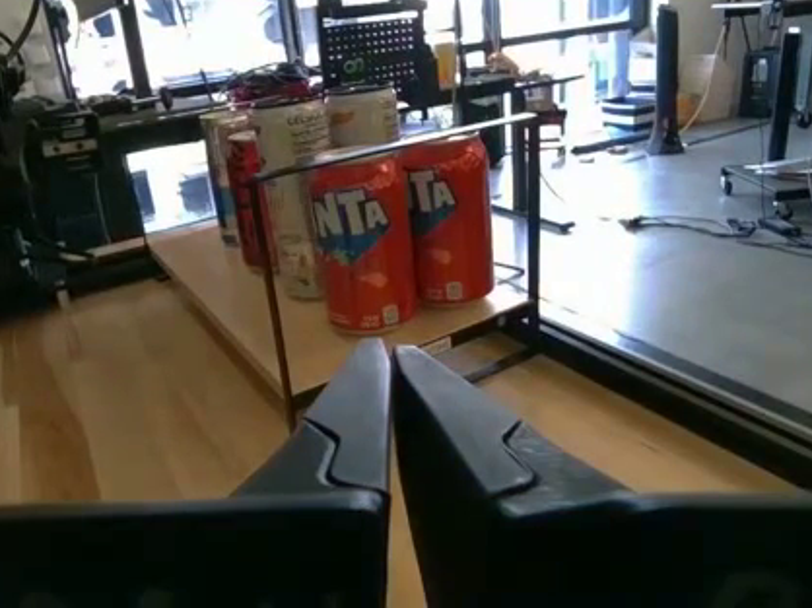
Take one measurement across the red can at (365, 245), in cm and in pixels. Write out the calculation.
Real size ≈ 6.4 cm
Edge pixels: (316, 252), (411, 240)
Apparent size = √((411 - 316)² + (252 - 240)²) = 96 px
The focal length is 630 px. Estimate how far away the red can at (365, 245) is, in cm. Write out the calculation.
Distance = focal length · real size / apparent size = 630 · 6.4 / 96 = 42.0 cm
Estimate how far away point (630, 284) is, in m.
2.56
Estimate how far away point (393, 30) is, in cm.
247.4
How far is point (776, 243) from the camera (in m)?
2.78
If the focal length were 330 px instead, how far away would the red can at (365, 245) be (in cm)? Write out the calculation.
Distance = focal length · real size / apparent size = 330 · 6.4 / 96 = 22.0 cm
